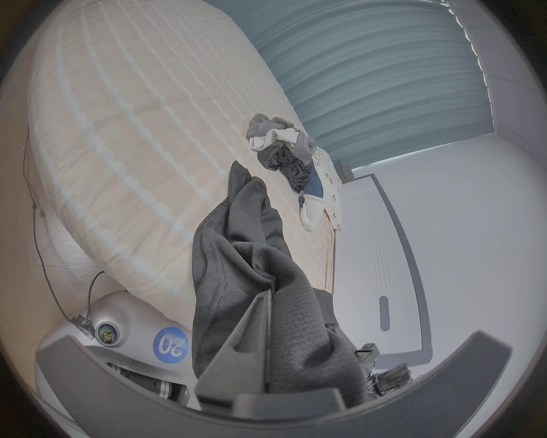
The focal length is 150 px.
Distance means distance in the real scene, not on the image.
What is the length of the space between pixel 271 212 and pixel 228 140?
0.212 m

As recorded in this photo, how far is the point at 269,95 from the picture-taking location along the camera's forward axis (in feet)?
2.241

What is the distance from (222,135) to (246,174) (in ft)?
0.397

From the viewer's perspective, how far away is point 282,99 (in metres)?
0.890

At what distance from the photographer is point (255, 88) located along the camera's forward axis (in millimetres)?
555

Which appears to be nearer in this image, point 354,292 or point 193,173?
point 193,173

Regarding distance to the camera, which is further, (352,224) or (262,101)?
(352,224)

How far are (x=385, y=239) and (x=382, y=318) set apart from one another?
0.436 m

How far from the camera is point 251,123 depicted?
0.432 m

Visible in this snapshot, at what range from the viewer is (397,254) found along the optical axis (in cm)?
61.1

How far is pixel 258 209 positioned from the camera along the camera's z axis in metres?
0.316

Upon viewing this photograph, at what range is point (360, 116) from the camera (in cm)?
119.0

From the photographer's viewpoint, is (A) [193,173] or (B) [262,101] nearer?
(A) [193,173]

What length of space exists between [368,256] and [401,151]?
4.674 feet

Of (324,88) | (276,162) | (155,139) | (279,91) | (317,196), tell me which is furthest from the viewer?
(324,88)

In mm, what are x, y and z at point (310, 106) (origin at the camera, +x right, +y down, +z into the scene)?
(394, -1162, 1285)

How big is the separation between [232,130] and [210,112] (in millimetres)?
76

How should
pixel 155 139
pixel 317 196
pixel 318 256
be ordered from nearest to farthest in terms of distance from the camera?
pixel 155 139 → pixel 317 196 → pixel 318 256

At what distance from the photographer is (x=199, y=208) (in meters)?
0.241

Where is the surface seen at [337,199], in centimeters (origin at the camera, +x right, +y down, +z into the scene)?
(42.8, -13.1, 93.2)

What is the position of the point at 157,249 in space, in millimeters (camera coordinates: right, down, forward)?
(-159, 42, 171)

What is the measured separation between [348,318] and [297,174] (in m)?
0.654

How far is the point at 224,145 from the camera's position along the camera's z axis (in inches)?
12.70
